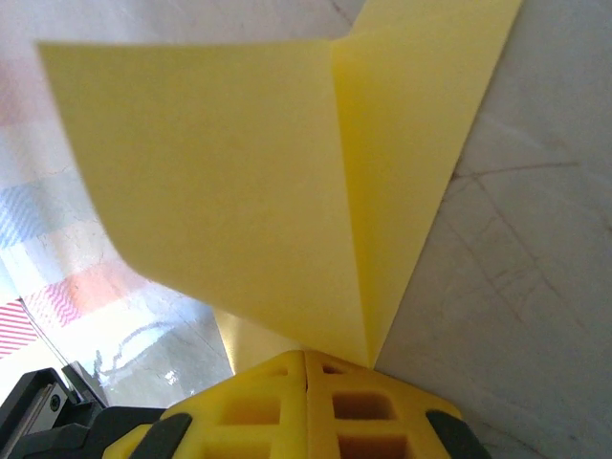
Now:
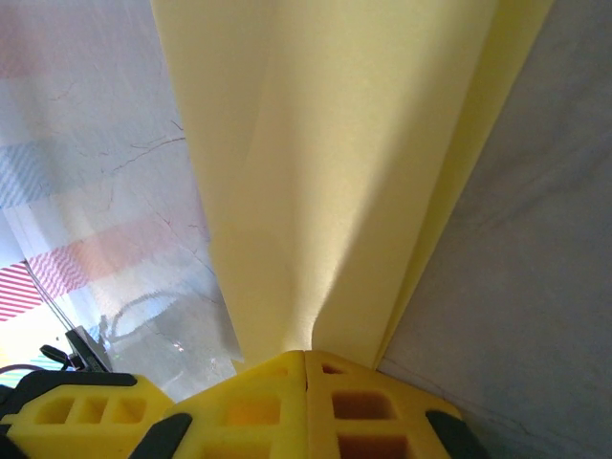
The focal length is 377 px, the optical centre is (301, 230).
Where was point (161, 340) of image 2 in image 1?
[149, 375]
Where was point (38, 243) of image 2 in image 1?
[33, 281]
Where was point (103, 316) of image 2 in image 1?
[98, 351]
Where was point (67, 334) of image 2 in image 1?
[63, 369]
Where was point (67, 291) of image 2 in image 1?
[61, 326]
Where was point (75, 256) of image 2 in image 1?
[68, 293]
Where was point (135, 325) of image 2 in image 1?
[126, 360]
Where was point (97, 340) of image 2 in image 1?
[92, 375]
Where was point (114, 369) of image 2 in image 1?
[109, 402]
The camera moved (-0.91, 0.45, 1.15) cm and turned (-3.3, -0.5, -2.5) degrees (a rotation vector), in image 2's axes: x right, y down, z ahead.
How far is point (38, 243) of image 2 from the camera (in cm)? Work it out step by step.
In image 1: (33, 281)
Lens distortion: small
Without the rotation = (33, 281) rotated by (3.3, 0.5, 2.5) degrees = (38, 247)
Disparity in y = 247 - 243 = 4 px, too small to triangulate
Depth by eye ≈ 36.6 cm
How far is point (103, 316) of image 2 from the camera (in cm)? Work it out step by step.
In image 1: (98, 351)
Lens distortion: small
Without the rotation = (98, 351) rotated by (3.3, 0.5, 2.5) degrees = (101, 318)
Disparity in x = 101 - 103 = -2 px, too small to triangulate
Depth by eye ≈ 27.1 cm
